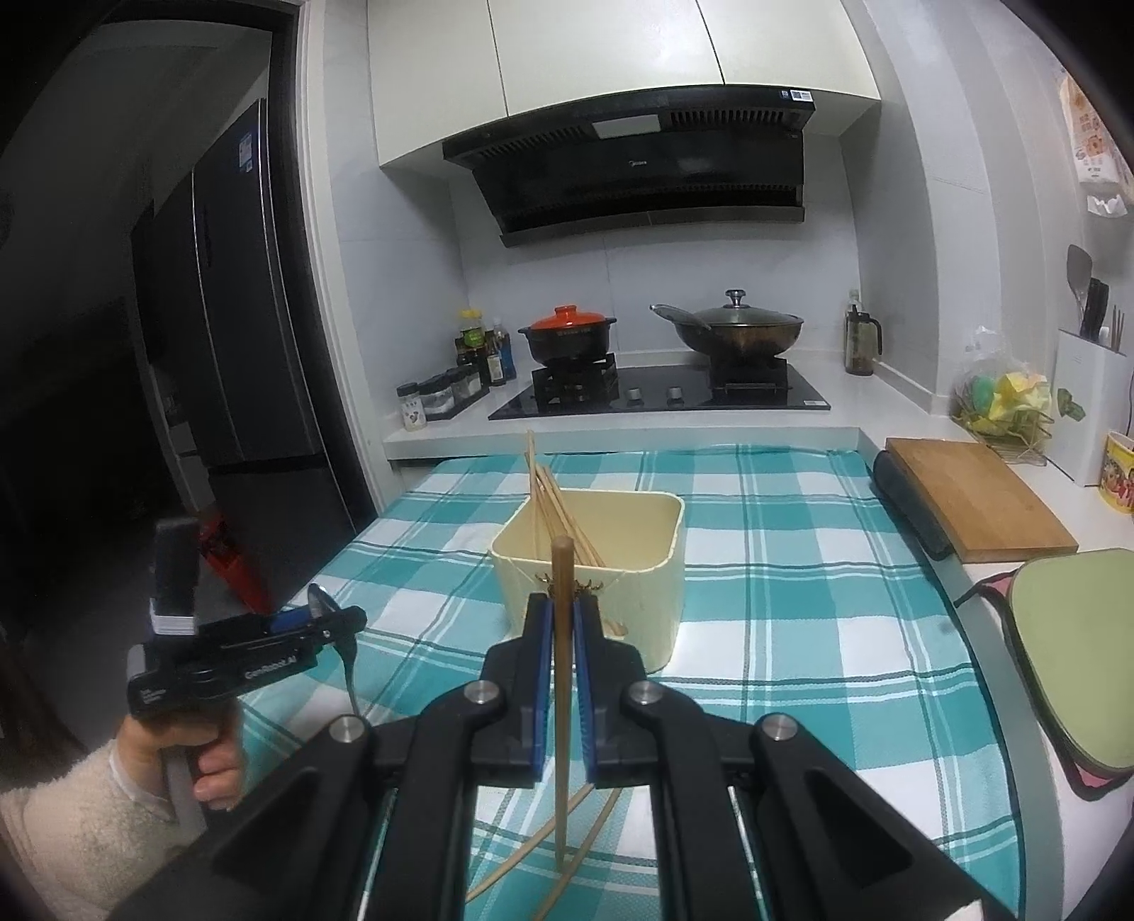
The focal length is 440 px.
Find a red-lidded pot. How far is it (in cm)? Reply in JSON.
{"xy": [573, 337], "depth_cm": 99.2}
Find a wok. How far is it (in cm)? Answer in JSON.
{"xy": [738, 334], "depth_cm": 82.2}
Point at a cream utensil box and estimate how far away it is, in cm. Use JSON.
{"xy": [636, 532], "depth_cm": 44.3}
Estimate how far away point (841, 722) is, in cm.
26.8
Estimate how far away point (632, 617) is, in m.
0.34
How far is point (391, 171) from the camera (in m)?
0.89
